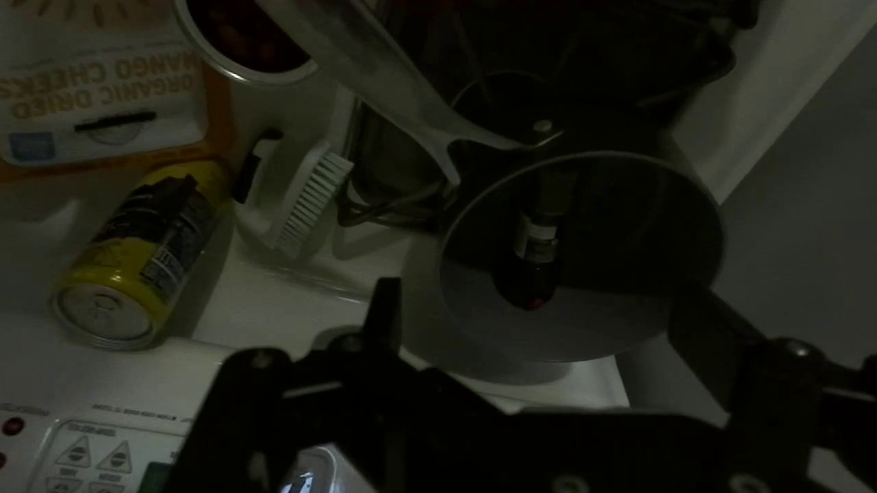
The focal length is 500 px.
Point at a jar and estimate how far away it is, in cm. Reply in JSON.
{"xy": [534, 270], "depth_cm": 36.6}
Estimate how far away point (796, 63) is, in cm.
33.0
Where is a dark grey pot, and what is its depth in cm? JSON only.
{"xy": [616, 331], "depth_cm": 37.1}
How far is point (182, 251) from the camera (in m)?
0.307
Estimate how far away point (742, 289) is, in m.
0.402
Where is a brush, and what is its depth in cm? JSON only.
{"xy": [312, 199], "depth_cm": 35.5}
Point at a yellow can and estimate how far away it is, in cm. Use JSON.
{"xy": [147, 254], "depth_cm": 28.5}
